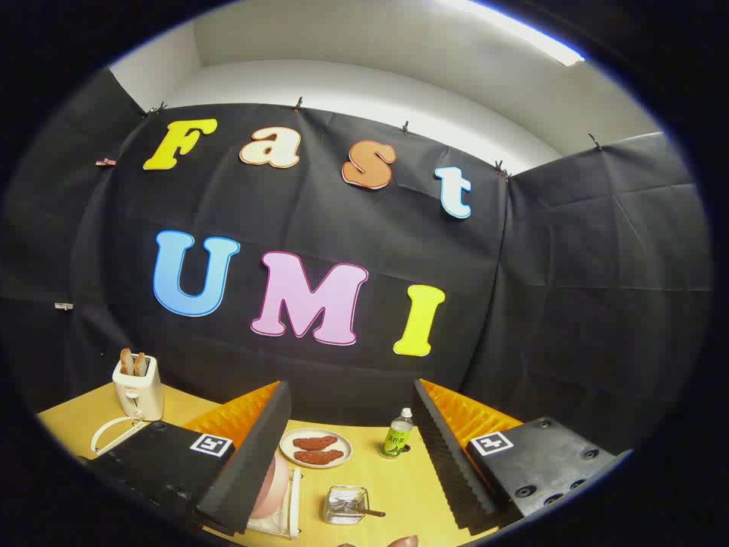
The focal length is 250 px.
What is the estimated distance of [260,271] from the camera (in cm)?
72.4

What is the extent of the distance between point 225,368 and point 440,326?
0.774 m

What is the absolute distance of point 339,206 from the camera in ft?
2.647

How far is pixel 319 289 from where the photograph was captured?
0.768 meters

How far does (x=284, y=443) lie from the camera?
0.485 meters

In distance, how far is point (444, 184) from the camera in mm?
904

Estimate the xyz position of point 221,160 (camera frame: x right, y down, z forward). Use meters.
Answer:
(-0.502, -0.469, 0.693)

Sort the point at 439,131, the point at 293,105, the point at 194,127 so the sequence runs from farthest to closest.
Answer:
the point at 439,131, the point at 293,105, the point at 194,127

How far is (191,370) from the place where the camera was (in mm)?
628

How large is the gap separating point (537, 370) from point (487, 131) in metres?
1.441

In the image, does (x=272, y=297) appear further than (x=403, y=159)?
No

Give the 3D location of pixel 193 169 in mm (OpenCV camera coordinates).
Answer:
(-608, -442, 661)

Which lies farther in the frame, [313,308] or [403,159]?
[403,159]

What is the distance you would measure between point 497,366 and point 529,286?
0.383m

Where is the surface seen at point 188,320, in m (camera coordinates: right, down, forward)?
(-0.565, 0.170, 0.643)

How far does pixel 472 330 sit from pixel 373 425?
1.900ft

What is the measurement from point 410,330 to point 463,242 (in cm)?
44.0

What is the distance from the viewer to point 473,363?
0.919 metres

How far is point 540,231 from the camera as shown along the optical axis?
0.811 meters

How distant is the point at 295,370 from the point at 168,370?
483mm

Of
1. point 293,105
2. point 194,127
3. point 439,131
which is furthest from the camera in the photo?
point 439,131

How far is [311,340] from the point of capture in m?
0.747
